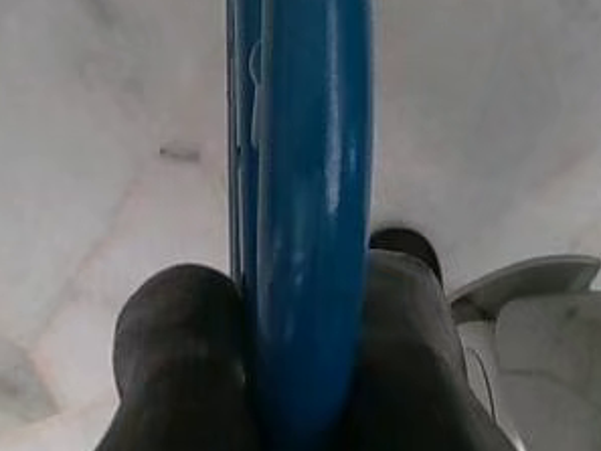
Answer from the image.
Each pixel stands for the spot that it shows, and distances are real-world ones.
dist the point at 177,41 to the point at 262,421?
Answer:
57.0 cm.
What's the z-distance of the point at 561,43 from the camera?
Answer:
61.9 cm.
How far do you reckon the point at 69,389 is from the point at 502,43?
Answer:
42.0 cm.
